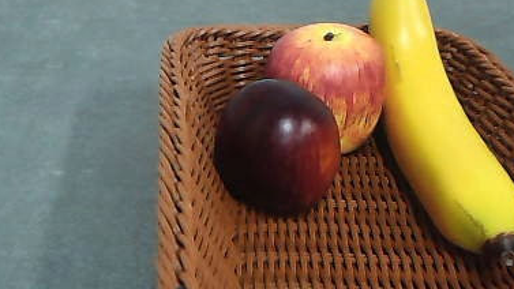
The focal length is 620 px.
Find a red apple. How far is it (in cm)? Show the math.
Position in the image: (329, 56)
Edges: (293, 30), (378, 115)
Size in pixels = sqrt((378 - 293)^2 + (115 - 30)^2) = 120 px
Actual size ≈ 6.7 cm
Distance from the camera = focal length * actual size / size in pixels = 620 * 6.7 / 120 = 34.6 cm
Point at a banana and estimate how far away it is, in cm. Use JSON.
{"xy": [465, 191], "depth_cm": 28.5}
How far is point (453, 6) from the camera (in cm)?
62.0
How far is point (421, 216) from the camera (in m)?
0.322
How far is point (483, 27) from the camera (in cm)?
57.1
